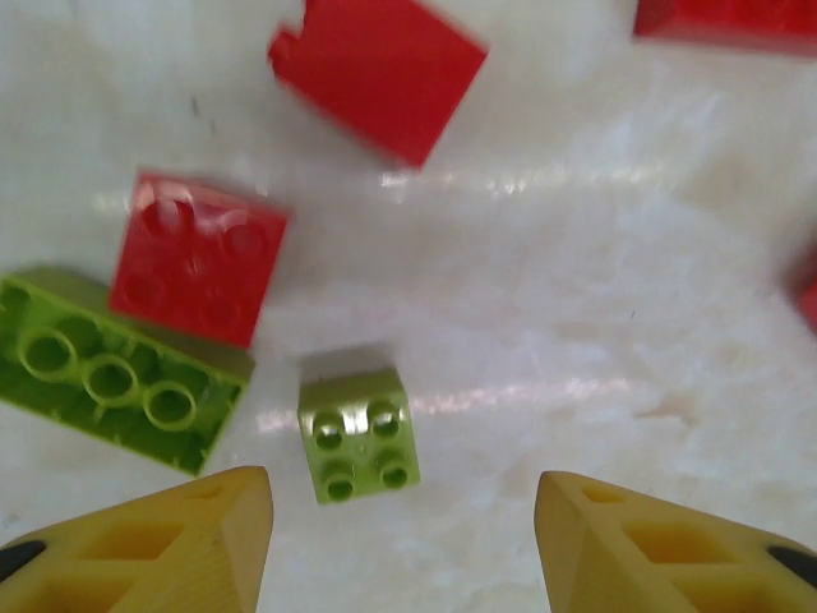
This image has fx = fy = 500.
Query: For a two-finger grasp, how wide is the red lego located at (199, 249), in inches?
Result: 1.2 inches.
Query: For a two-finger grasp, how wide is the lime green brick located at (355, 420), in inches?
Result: 1.2 inches.
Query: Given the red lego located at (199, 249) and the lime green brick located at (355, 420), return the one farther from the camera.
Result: The lime green brick.
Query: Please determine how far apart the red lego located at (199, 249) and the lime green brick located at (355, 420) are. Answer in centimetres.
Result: 6.5 centimetres.
